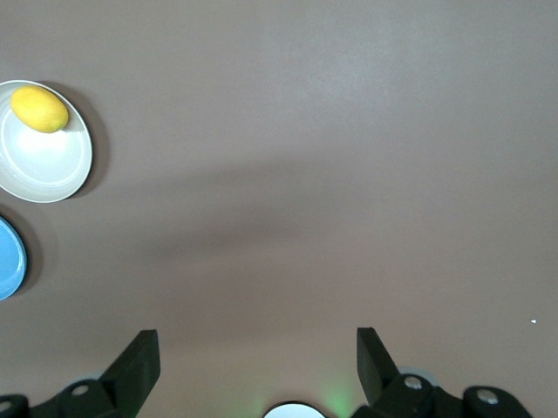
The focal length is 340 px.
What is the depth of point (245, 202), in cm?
58.1
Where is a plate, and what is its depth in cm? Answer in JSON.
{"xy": [45, 167], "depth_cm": 57.6}
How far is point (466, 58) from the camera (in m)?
0.50
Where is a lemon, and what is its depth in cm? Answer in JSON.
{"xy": [37, 108], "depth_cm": 50.9}
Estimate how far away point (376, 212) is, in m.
0.57
